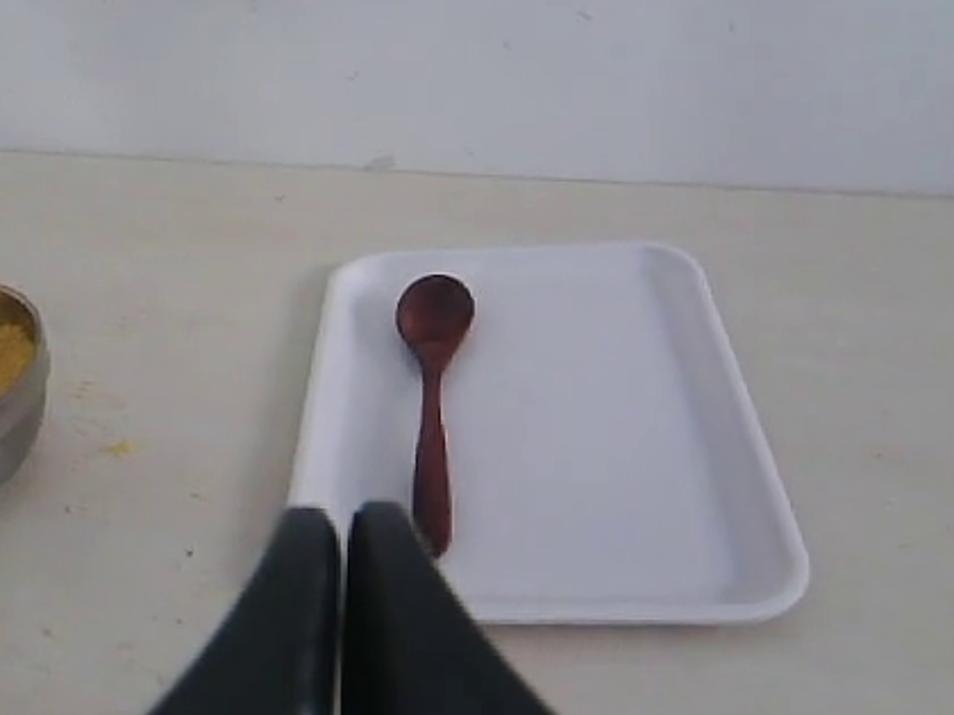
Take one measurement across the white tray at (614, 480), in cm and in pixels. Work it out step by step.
True span ≈ 19.5 cm
Edge pixels: (303, 433), (762, 433)
Span in the image = 762 − 303 = 459 px
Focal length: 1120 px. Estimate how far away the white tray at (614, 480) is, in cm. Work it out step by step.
Distance from the camera = focal length × true span ÷ span in the image = 1120 × 19.5 ÷ 459 = 47.6 cm
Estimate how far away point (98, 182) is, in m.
0.761
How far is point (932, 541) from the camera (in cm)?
42.7
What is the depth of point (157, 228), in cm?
69.9
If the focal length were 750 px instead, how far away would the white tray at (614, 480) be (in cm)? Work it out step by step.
Distance from the camera = focal length × true span ÷ span in the image = 750 × 19.5 ÷ 459 = 31.9 cm
